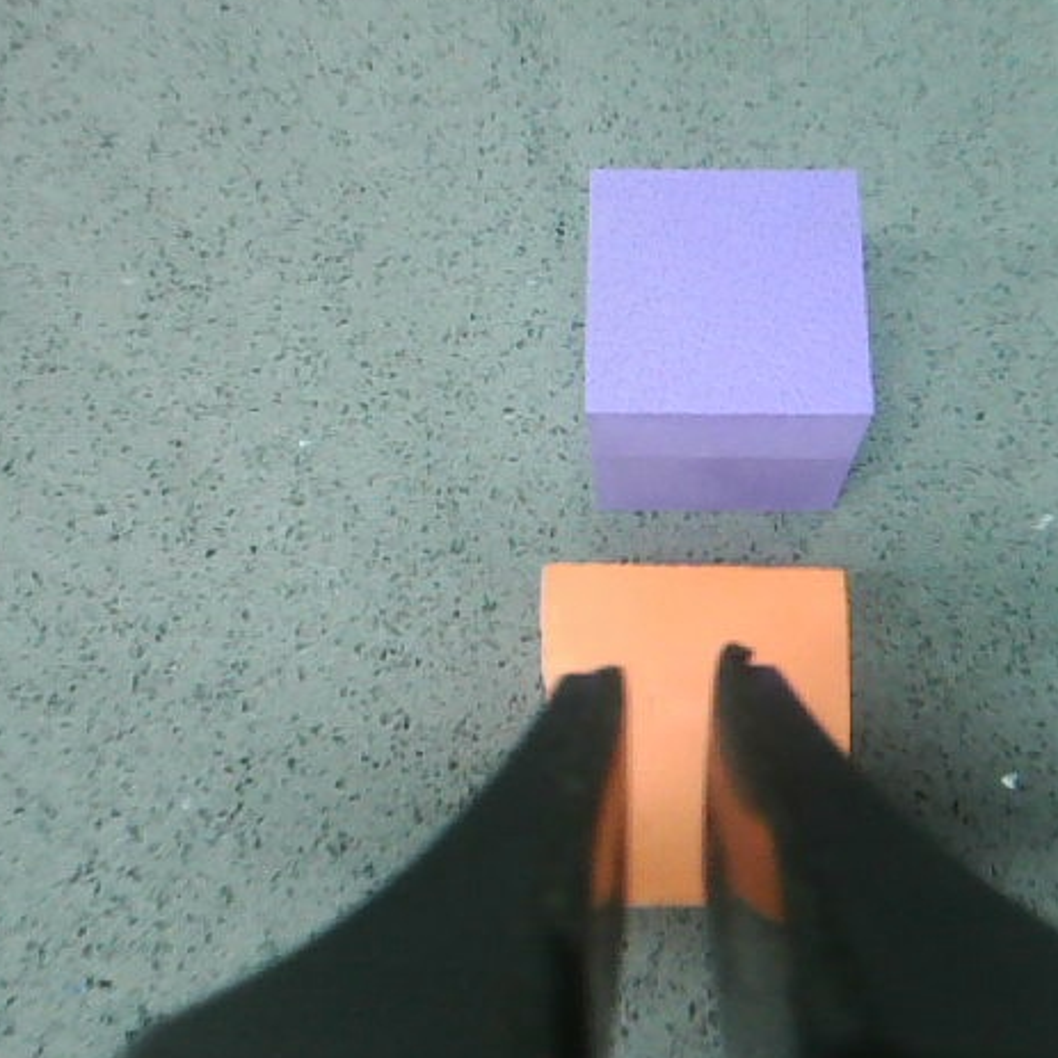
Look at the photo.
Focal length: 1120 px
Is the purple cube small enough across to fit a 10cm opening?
yep
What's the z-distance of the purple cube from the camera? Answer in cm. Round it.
The camera is 23cm from the purple cube.
